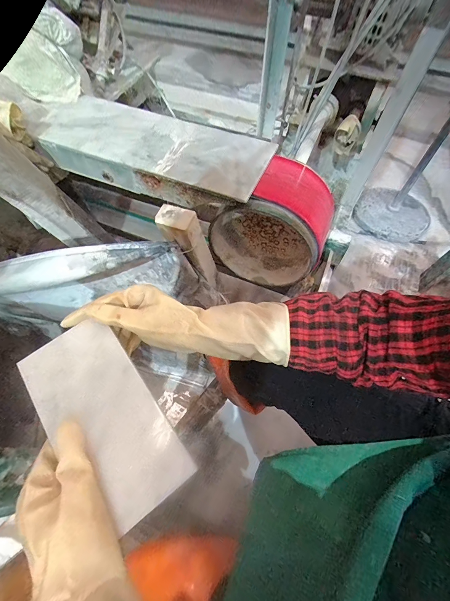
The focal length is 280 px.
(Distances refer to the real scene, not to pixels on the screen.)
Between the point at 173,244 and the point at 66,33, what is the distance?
1.997 feet

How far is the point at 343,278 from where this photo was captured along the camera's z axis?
4.602 feet

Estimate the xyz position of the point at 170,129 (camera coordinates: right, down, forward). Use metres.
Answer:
(-0.128, -0.402, 0.650)

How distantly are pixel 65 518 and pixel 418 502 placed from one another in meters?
0.346

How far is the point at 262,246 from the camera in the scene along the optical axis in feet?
2.501

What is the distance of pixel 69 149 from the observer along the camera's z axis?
0.618 metres

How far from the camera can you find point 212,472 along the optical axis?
0.935 metres

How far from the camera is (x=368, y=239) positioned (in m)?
1.452

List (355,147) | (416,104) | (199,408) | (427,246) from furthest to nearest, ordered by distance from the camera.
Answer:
(416,104) > (427,246) > (355,147) > (199,408)

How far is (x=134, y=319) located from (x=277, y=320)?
16.0cm

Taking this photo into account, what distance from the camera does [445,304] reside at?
248 mm

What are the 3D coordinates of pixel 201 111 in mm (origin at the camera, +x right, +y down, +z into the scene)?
(-182, -1489, 2172)

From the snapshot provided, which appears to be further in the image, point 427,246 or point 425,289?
point 427,246

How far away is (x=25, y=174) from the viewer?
24.04 inches

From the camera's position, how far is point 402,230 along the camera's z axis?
1440mm

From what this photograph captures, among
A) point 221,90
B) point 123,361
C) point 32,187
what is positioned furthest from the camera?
point 221,90

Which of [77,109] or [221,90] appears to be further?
[221,90]

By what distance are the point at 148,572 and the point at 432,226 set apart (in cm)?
180.9

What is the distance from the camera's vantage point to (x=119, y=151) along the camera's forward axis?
0.605 metres

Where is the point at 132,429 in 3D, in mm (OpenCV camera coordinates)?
(-89, 125, 267)

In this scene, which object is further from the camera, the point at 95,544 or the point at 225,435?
the point at 225,435

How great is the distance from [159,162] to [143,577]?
0.753 meters

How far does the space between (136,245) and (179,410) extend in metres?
0.727
